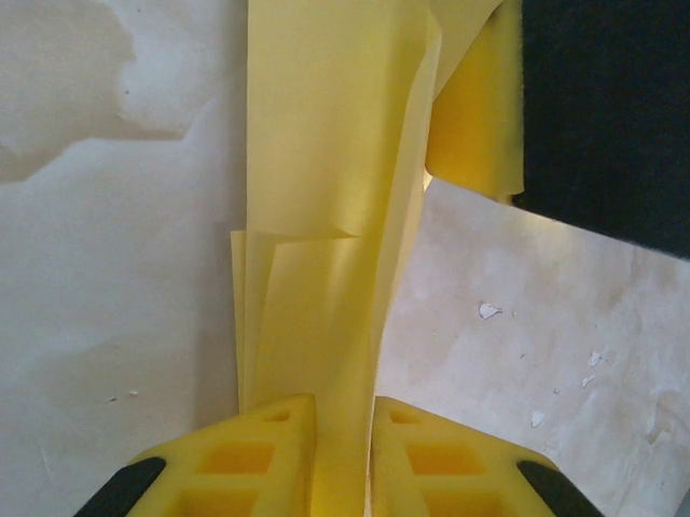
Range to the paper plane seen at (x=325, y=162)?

Close to 9.3 centimetres.

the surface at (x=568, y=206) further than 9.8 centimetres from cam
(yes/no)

no

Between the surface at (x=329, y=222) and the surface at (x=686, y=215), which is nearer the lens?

Should be the surface at (x=686, y=215).

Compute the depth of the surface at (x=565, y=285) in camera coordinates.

About 16.5 centimetres from the camera.

